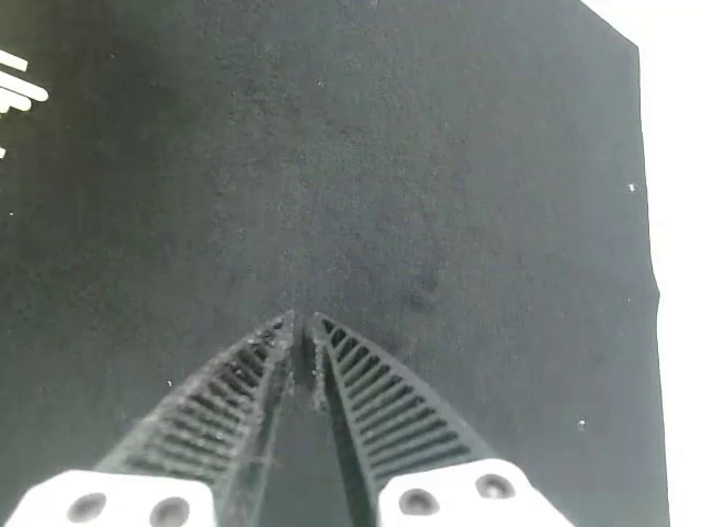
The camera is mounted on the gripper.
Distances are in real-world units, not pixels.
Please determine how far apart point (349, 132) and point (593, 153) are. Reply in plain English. The Euclidean distance from point (349, 132) to point (593, 153) measures 25.8 cm.
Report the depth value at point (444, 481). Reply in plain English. The distance between the lens and point (444, 481) is 7.8 cm.
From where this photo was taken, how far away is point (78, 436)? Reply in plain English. The distance between the camera and point (78, 436) comes out to 19.7 cm.
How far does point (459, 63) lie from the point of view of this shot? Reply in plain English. Point (459, 63) appears at a camera distance of 36.5 cm.
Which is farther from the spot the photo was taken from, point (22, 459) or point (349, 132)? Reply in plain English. For point (22, 459) versus point (349, 132), the deeper object is point (349, 132).
